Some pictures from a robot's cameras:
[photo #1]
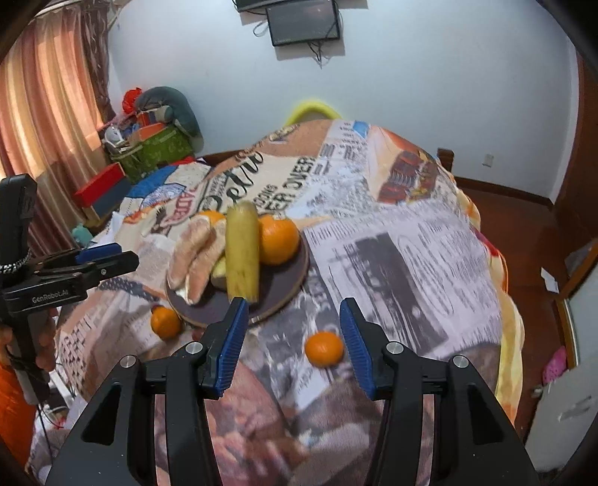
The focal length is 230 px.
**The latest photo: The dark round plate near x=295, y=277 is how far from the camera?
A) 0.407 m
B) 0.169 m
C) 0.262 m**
C) 0.262 m

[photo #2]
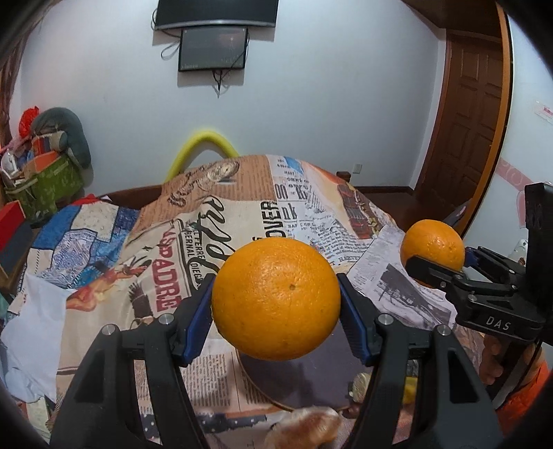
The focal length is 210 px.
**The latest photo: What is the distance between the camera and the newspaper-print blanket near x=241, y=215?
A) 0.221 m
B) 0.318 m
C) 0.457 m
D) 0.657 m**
C) 0.457 m

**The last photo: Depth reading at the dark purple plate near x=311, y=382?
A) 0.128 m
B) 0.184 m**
B) 0.184 m

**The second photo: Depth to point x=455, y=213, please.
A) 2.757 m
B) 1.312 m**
B) 1.312 m

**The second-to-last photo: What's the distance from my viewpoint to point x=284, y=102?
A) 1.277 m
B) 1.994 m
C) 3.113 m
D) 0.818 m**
A) 1.277 m

